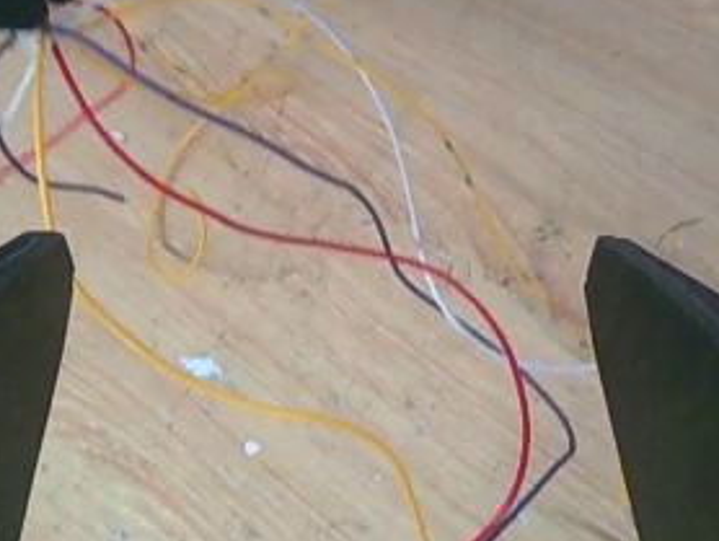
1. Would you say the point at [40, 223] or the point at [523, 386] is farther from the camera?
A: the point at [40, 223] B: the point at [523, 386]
A
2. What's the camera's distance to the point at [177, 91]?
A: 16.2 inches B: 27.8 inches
A
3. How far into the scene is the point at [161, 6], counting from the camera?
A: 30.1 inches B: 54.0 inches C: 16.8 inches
C
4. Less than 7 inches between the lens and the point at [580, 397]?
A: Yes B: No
B
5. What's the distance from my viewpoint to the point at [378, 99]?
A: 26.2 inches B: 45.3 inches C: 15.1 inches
C
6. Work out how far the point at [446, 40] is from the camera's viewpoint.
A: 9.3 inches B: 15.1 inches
B
